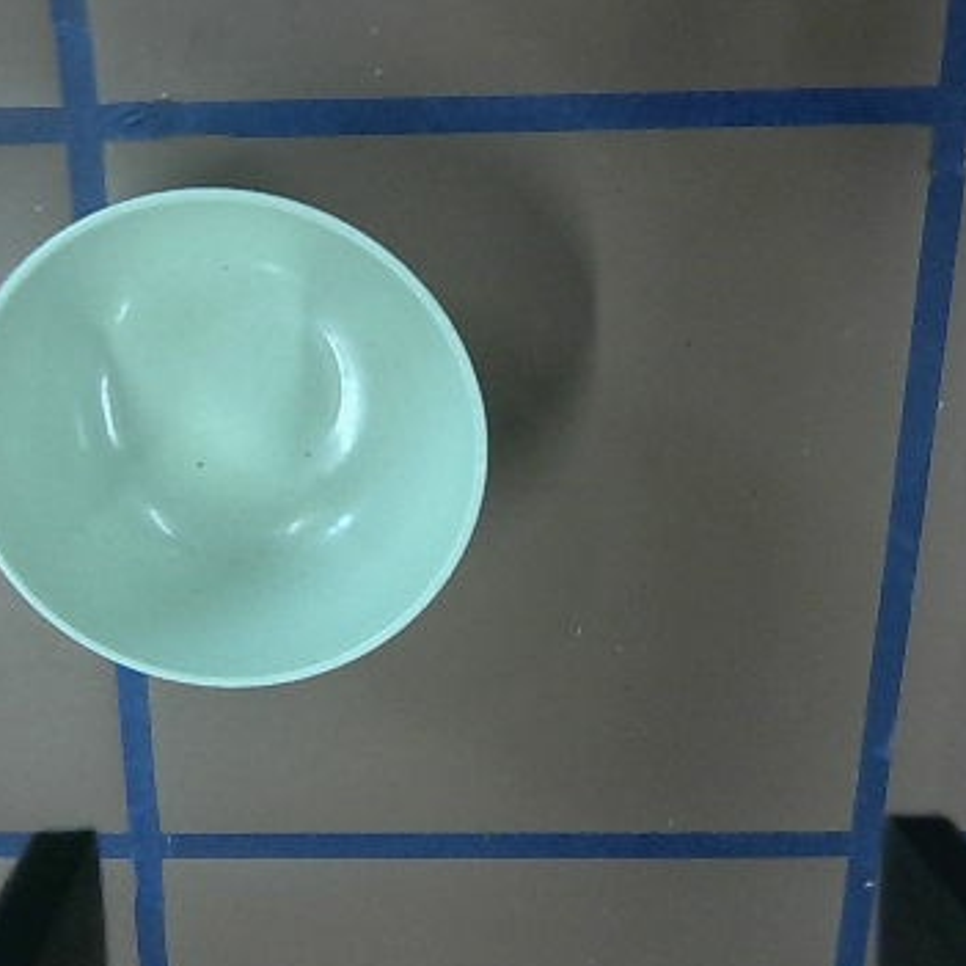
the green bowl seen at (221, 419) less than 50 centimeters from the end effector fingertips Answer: Yes.
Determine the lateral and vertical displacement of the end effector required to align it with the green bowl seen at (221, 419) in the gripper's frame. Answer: 6.2 centimeters to the left, 3.0 centimeters up.
